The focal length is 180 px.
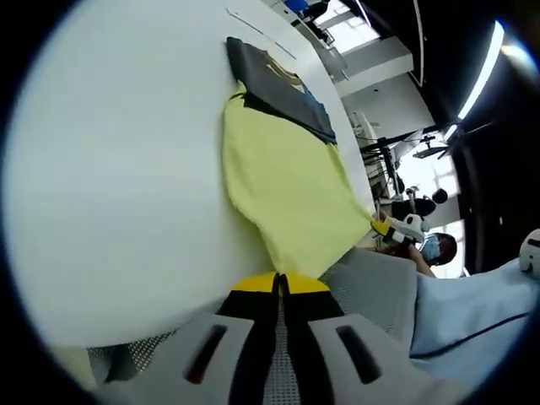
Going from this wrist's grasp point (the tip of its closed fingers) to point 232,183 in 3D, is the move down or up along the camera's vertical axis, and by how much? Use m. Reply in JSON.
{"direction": "up", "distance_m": 0.065}

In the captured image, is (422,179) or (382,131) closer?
(422,179)

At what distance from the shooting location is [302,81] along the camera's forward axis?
0.436 meters

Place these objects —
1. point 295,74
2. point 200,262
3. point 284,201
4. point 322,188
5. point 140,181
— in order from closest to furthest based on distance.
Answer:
point 140,181, point 200,262, point 284,201, point 322,188, point 295,74

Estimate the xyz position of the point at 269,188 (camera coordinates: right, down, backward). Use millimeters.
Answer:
(-10, -11, -203)

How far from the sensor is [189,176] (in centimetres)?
14.3

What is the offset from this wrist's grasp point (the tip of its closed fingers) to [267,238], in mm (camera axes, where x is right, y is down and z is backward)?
(-8, -10, -53)

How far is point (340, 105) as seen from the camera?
0.753 meters

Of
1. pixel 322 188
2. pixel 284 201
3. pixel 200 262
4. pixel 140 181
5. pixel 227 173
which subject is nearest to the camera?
pixel 140 181

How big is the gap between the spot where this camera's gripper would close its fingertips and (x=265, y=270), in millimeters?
67

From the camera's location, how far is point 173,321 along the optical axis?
3.79 inches

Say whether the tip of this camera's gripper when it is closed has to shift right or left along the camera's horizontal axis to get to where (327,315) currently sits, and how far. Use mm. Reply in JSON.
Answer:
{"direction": "right", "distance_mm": 24}

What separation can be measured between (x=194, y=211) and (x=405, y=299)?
30.8 centimetres

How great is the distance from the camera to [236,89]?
8.46 inches

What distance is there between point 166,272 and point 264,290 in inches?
3.21

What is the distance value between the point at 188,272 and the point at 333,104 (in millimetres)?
753

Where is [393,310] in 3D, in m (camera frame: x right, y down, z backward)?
(0.168, 0.165, -0.180)

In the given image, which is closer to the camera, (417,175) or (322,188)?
(322,188)

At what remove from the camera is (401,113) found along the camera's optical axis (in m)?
3.555

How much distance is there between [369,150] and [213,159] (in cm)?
108.2

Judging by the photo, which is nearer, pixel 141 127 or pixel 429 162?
pixel 141 127

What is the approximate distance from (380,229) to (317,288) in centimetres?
37.9

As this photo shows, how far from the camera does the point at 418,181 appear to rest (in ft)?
11.587

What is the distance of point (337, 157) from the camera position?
16.40 inches

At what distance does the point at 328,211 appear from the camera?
11.23 inches

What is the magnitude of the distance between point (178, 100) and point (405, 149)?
4.049 feet

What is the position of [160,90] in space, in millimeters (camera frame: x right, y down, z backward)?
(-120, -109, -126)
